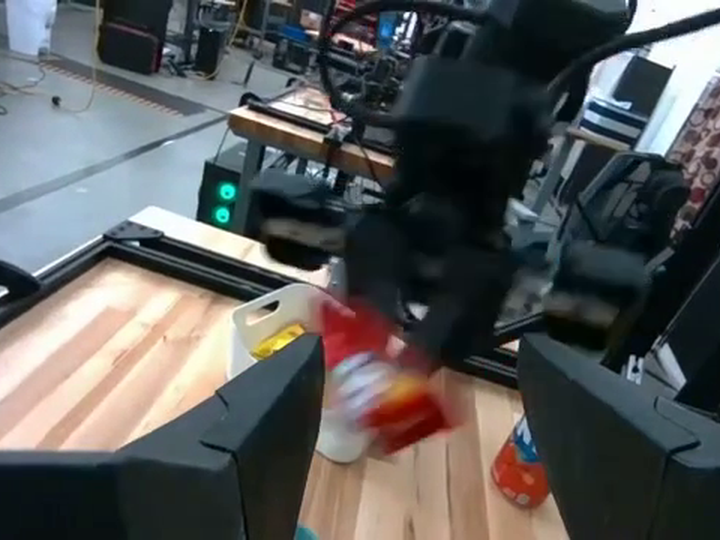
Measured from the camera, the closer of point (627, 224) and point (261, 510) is point (261, 510).
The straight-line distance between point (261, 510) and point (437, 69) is 18 cm.
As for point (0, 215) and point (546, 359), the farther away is point (0, 215).
